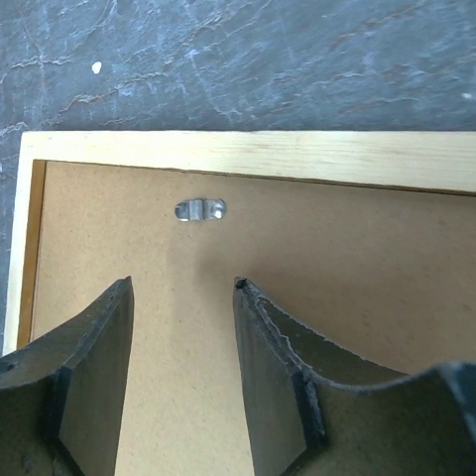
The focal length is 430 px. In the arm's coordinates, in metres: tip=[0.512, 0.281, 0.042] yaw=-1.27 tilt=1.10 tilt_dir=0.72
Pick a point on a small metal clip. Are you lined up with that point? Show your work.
Small metal clip: pixel (199, 208)
Spot straight below the gripper: (214, 285)
Error right in the image ≈ -0.004 m
Error up in the image ≈ 0.030 m
Image right, in the arm's axes = (cos(yaw), sin(yaw)) = (cos(-1.27), sin(-1.27)) = (0.296, -0.955)
Image up, in the arm's axes = (-sin(yaw), cos(yaw)) = (0.955, 0.296)
Move = error right × image right + error up × image up = -0.004 × (0.296, -0.955) + 0.030 × (0.955, 0.296) = (0.027, 0.013) m
New position = tip + move = (0.512, 0.281) + (0.027, 0.013) = (0.539, 0.294) m
Distance to move = √(0.027² + 0.013²) = 0.030 m
Lined up (within 0.02 m)? 0.030 ≥ 0.02, so no
